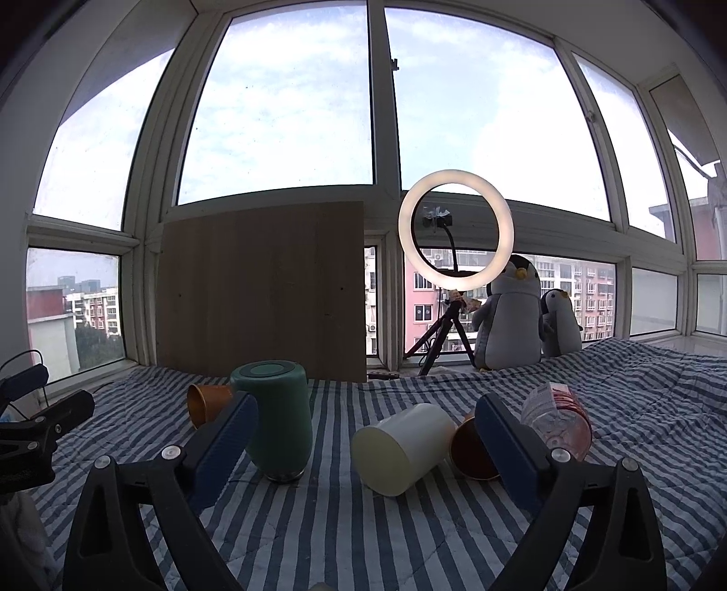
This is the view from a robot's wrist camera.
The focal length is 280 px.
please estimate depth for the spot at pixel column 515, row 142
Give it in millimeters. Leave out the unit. 668
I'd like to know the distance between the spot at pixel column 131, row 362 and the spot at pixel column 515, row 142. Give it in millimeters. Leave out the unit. 1349
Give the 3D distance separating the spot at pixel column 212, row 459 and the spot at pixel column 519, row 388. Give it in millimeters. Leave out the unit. 537
